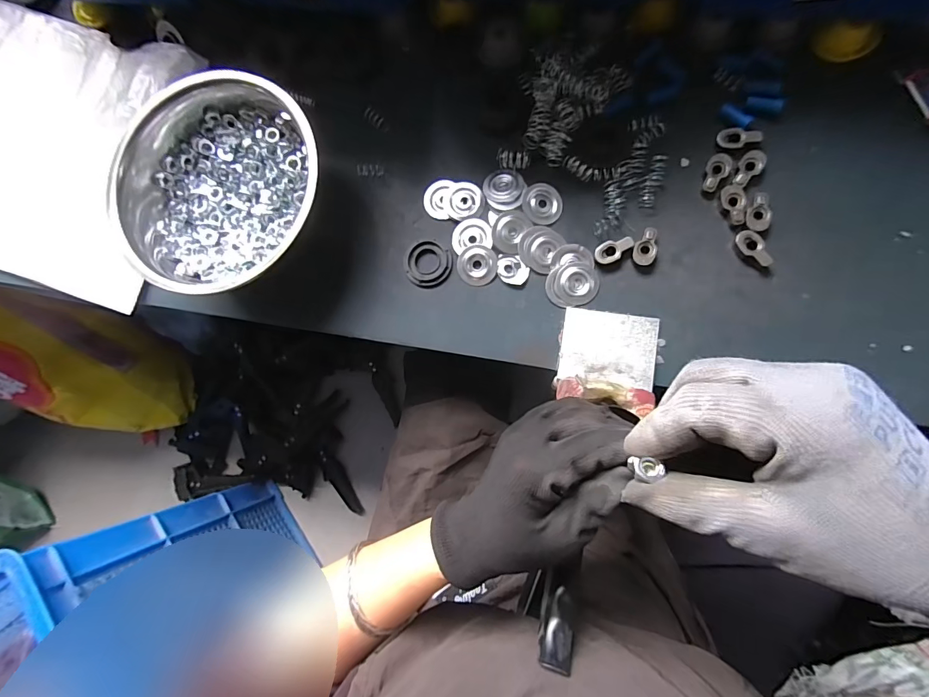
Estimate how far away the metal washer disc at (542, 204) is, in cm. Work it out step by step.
Opposite edges: (541, 183), (541, 225)
Real size ≈ 3.7 cm
Apparent size = 225 − 183 = 42 px
Focal length ≈ 420 px
Distance = focal length × real size / apparent size = 420 × 3.7 / 42 = 37.0 cm
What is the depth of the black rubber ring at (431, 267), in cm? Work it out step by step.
Opposite edges: (428, 240), (428, 288)
Real size ≈ 4.3 cm
Apparent size = 288 − 240 = 48 px
Distance = focal length × real size / apparent size = 420 × 4.3 / 48 = 37.6 cm
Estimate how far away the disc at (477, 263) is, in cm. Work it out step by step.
Opposite edges: (456, 265), (497, 265)
Real size ≈ 3.6 cm
Apparent size = 497 − 456 = 41 px
Distance = focal length × real size / apparent size = 420 × 3.6 / 41 = 36.9 cm
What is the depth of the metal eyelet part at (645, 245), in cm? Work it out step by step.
Opposite edges: (649, 227), (643, 267)
Real size ≈ 3.3 cm
Apparent size = √((649 − 643)² + (267 − 227)²) = 40 px
Distance = focal length × real size / apparent size = 420 × 3.3 / 40 = 34.6 cm
